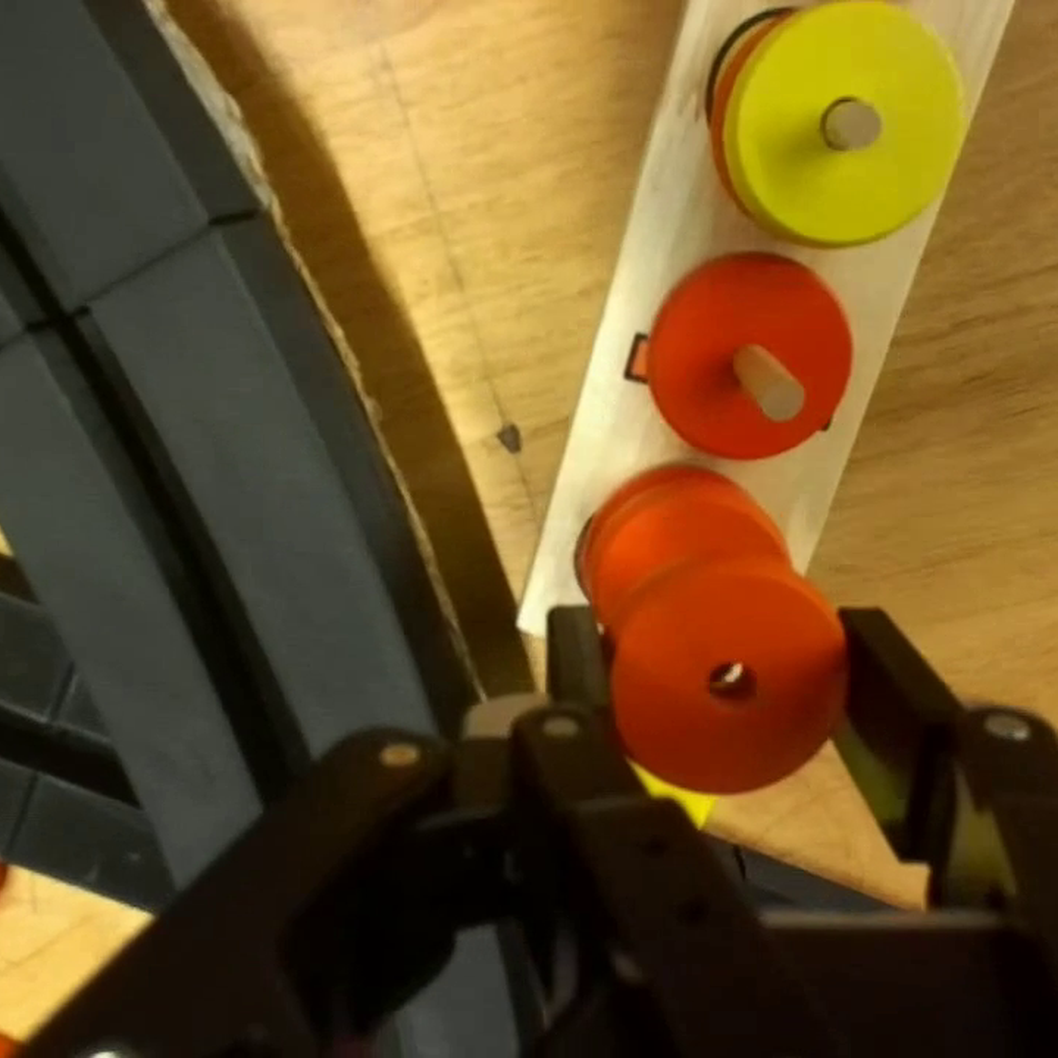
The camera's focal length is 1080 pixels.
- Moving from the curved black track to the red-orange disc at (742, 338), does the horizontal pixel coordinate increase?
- yes
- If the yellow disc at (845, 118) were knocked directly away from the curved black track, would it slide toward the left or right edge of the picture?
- right
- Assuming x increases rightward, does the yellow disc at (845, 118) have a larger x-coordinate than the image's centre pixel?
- yes
